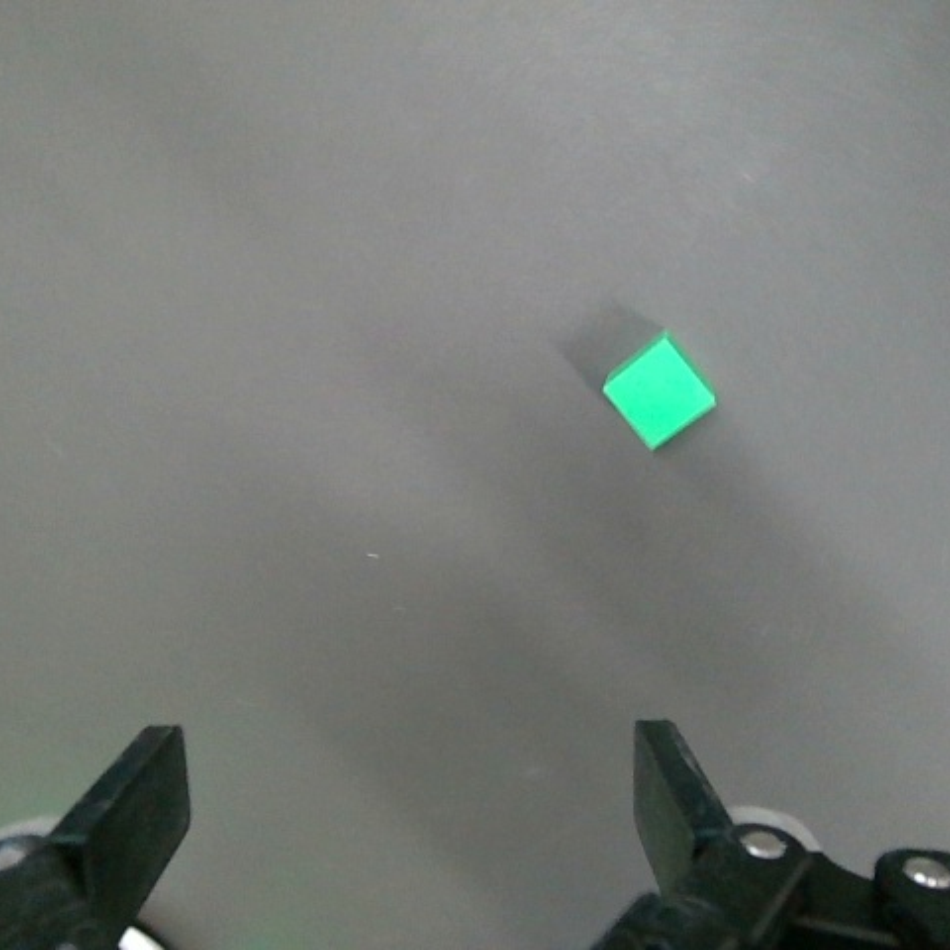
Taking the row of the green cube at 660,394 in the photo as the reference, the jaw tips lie below it.
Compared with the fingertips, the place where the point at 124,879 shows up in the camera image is lower.
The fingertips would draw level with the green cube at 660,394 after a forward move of 18.1 cm.
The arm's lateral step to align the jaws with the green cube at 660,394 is 9.7 cm right.
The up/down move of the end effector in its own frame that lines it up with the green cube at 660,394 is 8.6 cm up.
